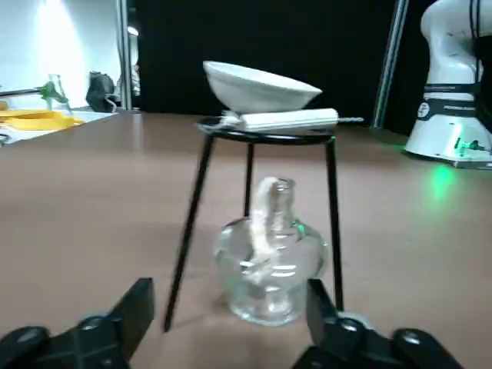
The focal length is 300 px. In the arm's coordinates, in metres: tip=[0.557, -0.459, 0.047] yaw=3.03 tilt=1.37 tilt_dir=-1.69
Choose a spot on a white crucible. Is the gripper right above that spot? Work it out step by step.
White crucible: pixel (257, 85)
Where the gripper would land: (228, 357)
Error right in the image ≈ 0.008 m
Error up in the image ≈ 0.028 m
Image right, in the arm's axes = (cos(yaw), sin(yaw)) = (cos(3.03), sin(3.03)) = (-0.994, 0.111)
Image up, in the arm's axes = (-sin(yaw), cos(yaw)) = (-0.111, -0.994)
Move = error right × image right + error up × image up = 0.008 × (-0.994, 0.111) + 0.028 × (-0.111, -0.994) = (-0.011, -0.027) m
Target = tip + move = (0.557, -0.459) + (-0.011, -0.027) = (0.546, -0.486) m
Distance to move = √((-0.011)² + (-0.027)²) = 0.029 m
Lined up (within 0.02 m)? 0.029 ≥ 0.02, so no
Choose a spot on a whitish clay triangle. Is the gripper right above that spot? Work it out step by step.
Whitish clay triangle: pixel (288, 118)
Where the gripper would land: (228, 357)
Error right in the image ≈ 0.024 m
Error up in the image ≈ 0.024 m
Image right, in the arm's axes = (cos(yaw), sin(yaw)) = (cos(3.03), sin(3.03)) = (-0.994, 0.111)
Image up, in the arm's axes = (-sin(yaw), cos(yaw)) = (-0.111, -0.994)
Move = error right × image right + error up × image up = 0.024 × (-0.994, 0.111) + 0.024 × (-0.111, -0.994) = (-0.027, -0.021) m
Target = tip + move = (0.557, -0.459) + (-0.027, -0.021) = (0.530, -0.480) m
Distance to move = √((-0.027)² + (-0.021)²) = 0.034 m
Lined up (within 0.02 m)? 0.034 ≥ 0.02, so no
